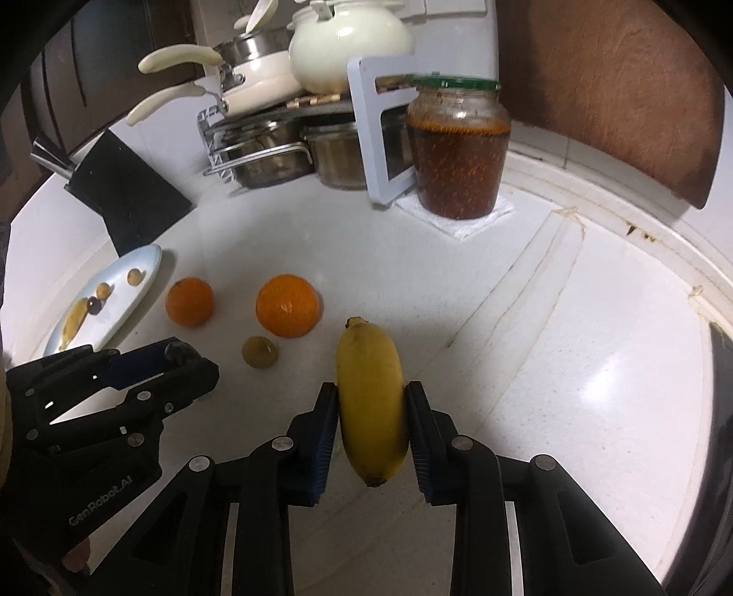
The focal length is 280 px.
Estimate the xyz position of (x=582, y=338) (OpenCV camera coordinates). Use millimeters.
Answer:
(156, 17, 165)

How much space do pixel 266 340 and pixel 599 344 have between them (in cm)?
24.2

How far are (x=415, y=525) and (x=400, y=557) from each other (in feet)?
0.065

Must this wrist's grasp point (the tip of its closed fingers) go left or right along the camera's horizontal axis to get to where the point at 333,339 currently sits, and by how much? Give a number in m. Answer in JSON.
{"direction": "left", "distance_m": 0.027}

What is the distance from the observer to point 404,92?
22.1cm

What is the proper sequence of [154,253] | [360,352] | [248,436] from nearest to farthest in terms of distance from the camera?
[360,352], [248,436], [154,253]

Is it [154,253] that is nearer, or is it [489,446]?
[489,446]

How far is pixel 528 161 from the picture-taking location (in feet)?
0.917

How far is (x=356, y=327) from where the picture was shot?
0.141 meters

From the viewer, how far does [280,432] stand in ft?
0.509

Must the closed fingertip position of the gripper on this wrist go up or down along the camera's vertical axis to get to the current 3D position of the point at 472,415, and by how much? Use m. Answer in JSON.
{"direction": "down", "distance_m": 0.021}

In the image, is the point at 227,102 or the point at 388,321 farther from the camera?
the point at 227,102

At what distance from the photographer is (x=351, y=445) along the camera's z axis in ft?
0.312

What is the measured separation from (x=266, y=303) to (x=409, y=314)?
101 mm

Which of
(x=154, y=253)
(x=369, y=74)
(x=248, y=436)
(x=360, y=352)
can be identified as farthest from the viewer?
(x=154, y=253)

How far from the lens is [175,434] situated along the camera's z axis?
157mm

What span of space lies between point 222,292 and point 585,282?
1.116 feet

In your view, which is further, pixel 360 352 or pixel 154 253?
pixel 154 253

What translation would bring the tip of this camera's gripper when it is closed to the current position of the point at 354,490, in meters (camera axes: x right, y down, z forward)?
(-0.010, 0.056, 0.000)

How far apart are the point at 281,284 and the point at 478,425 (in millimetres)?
153

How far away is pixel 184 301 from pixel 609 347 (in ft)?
1.123

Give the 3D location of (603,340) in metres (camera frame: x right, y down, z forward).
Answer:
(0.176, 0.019, 0.160)

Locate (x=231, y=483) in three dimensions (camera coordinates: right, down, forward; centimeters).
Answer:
(-3.9, 4.8, 6.3)

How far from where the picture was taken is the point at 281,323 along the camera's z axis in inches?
7.23

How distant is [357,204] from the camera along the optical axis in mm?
319

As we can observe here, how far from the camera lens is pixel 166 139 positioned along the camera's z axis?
36.6 cm

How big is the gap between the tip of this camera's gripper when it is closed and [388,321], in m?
0.078
